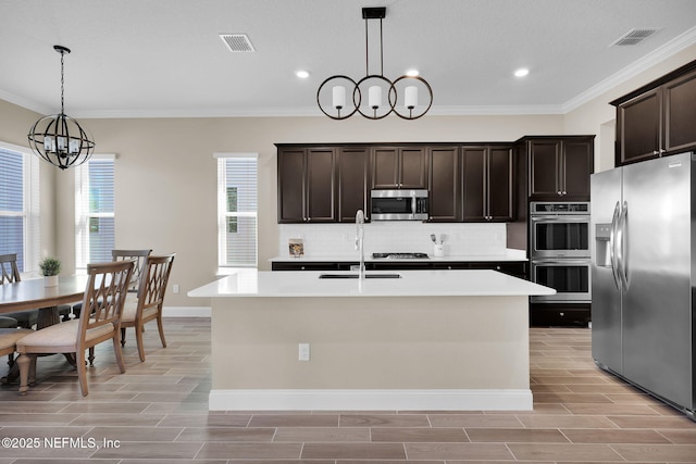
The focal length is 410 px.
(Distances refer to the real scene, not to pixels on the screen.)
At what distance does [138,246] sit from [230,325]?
3680 mm

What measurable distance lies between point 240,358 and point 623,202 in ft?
10.1

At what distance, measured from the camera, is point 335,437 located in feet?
7.88

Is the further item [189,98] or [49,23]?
[189,98]

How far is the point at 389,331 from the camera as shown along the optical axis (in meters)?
2.79

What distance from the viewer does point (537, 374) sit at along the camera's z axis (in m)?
3.44

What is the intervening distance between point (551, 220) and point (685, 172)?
7.96ft

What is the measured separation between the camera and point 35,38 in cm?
352

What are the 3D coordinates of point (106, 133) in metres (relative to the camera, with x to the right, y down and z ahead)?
(-3.38, -1.38, 5.73)

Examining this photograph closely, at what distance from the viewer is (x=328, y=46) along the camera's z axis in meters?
3.72

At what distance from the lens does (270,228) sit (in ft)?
18.7

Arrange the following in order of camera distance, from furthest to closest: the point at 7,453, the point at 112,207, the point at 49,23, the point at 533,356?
the point at 112,207, the point at 533,356, the point at 49,23, the point at 7,453

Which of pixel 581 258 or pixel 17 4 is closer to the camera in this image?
pixel 17 4

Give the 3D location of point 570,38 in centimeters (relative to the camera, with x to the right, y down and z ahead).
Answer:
(193, -168, 357)

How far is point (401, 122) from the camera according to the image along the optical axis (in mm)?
5641

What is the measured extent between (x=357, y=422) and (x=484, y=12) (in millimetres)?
3087

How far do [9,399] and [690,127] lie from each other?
5125mm

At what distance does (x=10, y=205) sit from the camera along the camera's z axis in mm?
5090

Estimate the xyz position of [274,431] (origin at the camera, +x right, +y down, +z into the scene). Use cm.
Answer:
(-44, 121, 248)

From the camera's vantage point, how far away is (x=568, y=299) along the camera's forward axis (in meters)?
4.99

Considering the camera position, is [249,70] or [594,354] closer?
[594,354]

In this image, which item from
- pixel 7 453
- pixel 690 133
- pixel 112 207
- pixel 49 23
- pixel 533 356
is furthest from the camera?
pixel 112 207

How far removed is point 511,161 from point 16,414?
18.0 ft
